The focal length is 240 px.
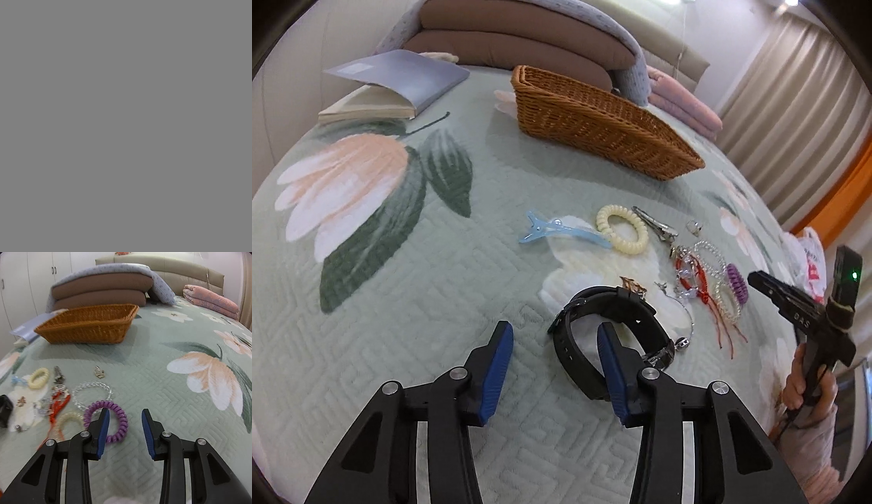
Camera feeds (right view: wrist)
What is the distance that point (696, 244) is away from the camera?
25.3 cm

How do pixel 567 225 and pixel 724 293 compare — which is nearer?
pixel 567 225

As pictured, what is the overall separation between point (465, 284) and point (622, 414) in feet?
0.348

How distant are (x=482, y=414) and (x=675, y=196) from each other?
351 millimetres

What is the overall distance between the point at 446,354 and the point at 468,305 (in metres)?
0.031

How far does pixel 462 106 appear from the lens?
0.840ft

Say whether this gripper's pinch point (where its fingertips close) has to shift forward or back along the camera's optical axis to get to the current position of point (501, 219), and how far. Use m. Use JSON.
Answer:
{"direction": "forward", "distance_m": 0.037}

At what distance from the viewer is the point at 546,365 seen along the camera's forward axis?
12.3 centimetres

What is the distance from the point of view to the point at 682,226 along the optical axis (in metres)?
0.266

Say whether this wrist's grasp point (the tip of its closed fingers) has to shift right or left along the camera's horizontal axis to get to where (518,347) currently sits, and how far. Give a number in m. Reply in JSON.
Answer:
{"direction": "left", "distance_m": 0.021}

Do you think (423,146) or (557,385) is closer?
(557,385)

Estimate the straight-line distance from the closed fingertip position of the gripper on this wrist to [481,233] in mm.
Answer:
79

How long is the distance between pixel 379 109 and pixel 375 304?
256 mm

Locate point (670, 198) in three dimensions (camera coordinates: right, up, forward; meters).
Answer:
(0.158, 0.093, 0.298)

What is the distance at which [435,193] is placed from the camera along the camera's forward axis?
160mm

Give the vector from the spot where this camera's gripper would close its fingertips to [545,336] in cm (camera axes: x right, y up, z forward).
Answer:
(-0.7, -0.5, 0.1)

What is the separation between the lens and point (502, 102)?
0.300 meters

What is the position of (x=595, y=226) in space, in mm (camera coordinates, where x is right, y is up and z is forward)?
(32, 33, 201)

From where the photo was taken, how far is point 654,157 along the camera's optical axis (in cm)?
27.2

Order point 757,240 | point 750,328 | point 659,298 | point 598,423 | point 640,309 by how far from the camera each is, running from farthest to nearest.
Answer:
1. point 757,240
2. point 750,328
3. point 659,298
4. point 640,309
5. point 598,423

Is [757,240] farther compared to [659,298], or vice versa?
[757,240]

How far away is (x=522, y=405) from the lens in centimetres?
10.6

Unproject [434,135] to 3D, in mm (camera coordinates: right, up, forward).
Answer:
(-127, 135, 198)

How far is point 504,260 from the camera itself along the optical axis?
0.491 feet

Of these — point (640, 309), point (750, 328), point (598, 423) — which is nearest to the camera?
point (598, 423)

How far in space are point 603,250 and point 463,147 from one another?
0.543ft

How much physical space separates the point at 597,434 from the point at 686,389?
0.224ft
